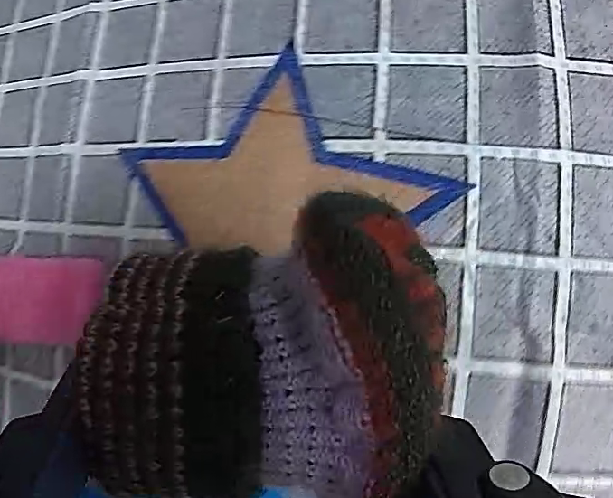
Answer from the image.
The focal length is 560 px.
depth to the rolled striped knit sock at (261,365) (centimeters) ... 9.2
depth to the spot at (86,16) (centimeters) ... 27.6
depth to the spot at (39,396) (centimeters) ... 26.2
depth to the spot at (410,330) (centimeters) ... 8.4
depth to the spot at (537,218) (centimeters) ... 20.3
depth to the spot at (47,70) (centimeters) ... 28.1
